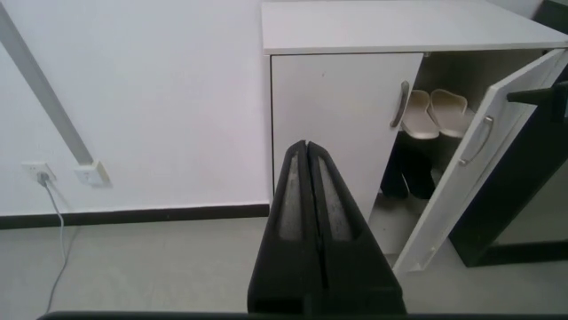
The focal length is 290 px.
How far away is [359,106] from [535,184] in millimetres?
490

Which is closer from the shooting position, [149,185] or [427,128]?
[427,128]

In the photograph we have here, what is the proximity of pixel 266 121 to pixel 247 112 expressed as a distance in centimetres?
30.3

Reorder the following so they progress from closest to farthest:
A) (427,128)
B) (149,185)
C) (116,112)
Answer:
(427,128) → (116,112) → (149,185)

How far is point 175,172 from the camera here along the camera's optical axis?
870mm

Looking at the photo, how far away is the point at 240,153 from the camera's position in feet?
2.741

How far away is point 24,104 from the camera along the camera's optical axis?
2.271 ft

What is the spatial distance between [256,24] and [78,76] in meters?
0.420

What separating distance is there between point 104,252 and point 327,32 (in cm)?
93.8

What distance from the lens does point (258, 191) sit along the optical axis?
95.1 centimetres

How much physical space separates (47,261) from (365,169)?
1005 mm

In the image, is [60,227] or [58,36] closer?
[58,36]

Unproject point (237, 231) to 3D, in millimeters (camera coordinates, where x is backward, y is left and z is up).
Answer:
(-980, 152, -226)

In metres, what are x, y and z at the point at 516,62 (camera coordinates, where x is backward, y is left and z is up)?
(-0.511, -0.413, 0.180)

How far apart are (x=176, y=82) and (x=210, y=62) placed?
98 mm

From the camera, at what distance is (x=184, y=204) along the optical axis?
3.162ft

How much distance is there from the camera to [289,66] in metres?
0.400

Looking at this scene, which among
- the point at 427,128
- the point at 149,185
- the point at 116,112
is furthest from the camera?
the point at 149,185

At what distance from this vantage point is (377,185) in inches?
23.63

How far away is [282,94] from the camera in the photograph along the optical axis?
1.403ft

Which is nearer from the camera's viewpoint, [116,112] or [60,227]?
[116,112]

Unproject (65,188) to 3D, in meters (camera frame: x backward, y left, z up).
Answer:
(-0.884, 0.662, -0.072)

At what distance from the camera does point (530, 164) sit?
64.9 cm
